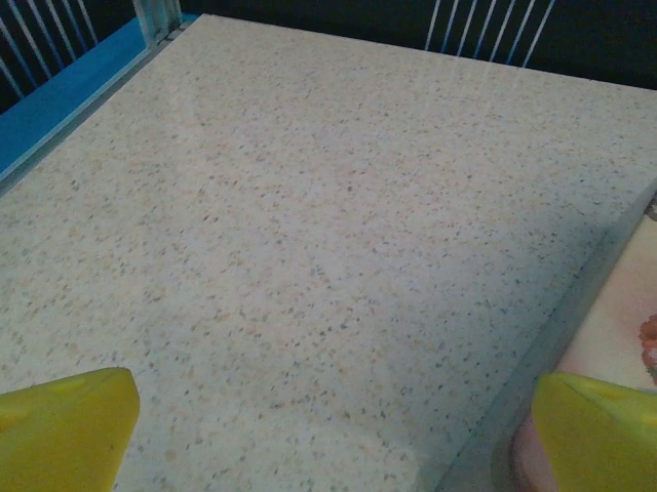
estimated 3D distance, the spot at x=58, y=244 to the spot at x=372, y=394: 21 cm.
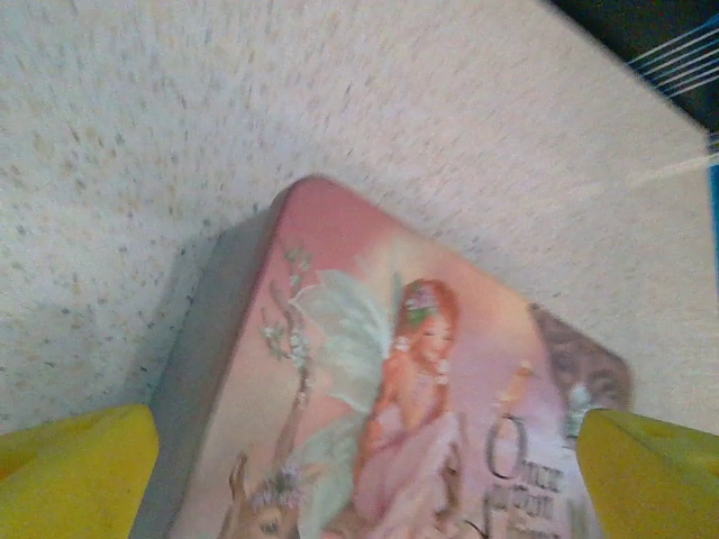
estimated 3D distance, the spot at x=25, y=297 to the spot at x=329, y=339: 12 cm.
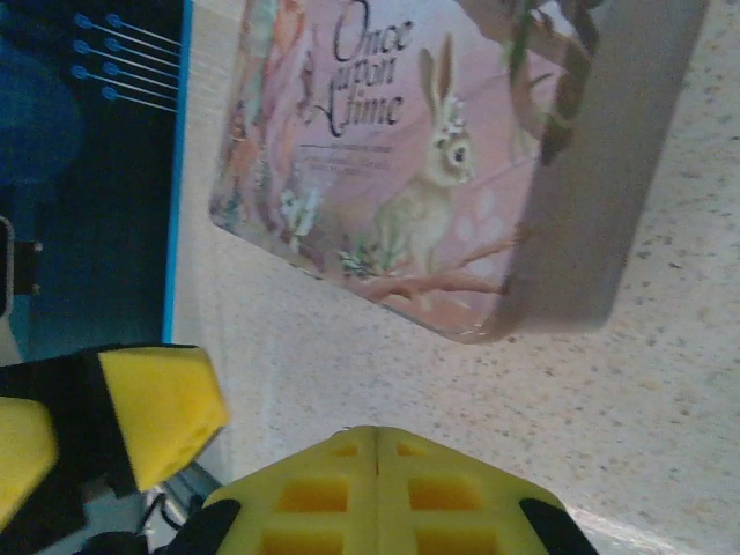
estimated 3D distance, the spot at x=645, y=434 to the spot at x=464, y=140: 13 cm.
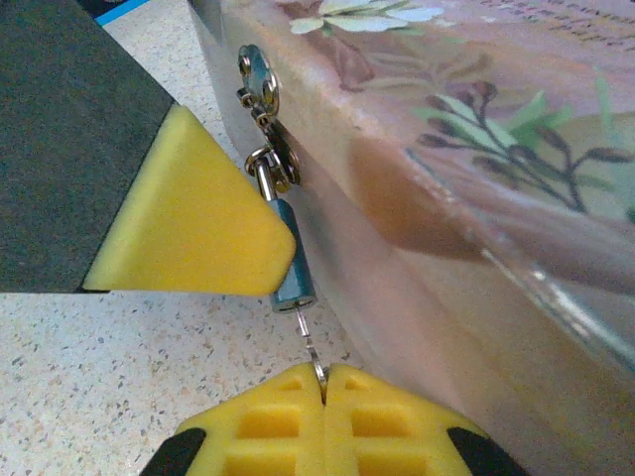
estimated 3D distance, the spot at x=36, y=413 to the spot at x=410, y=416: 18 cm.
